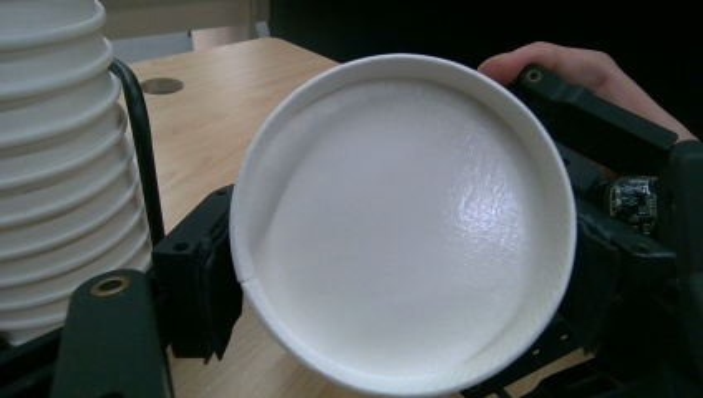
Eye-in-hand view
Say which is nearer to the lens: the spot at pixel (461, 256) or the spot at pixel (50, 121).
the spot at pixel (461, 256)
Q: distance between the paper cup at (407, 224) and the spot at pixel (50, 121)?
11.6cm
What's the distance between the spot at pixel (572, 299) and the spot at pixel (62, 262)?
17.3cm
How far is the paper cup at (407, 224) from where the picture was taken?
8.3cm
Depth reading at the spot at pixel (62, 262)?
13.9cm
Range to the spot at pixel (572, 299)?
8.2cm
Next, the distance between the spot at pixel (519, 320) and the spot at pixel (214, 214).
7.1cm
